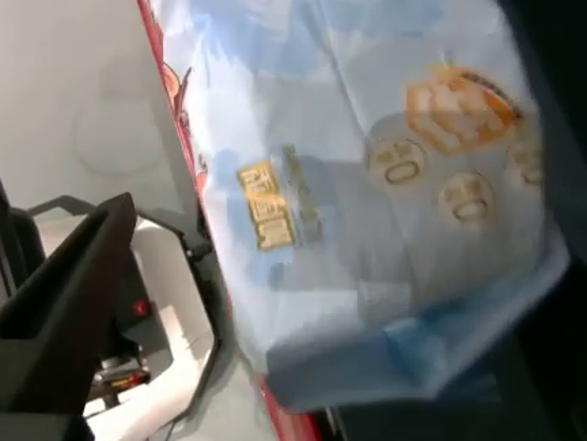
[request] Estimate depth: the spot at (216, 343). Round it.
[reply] About 92 cm.
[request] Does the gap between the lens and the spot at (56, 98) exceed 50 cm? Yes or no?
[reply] Yes.
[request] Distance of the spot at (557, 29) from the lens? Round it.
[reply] About 21 cm.
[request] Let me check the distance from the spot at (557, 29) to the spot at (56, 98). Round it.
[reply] About 113 cm.
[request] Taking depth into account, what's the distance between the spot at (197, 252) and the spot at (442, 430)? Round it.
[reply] About 81 cm.
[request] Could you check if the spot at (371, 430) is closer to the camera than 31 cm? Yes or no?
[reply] Yes.
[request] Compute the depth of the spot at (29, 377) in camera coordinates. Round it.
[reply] About 7 cm.
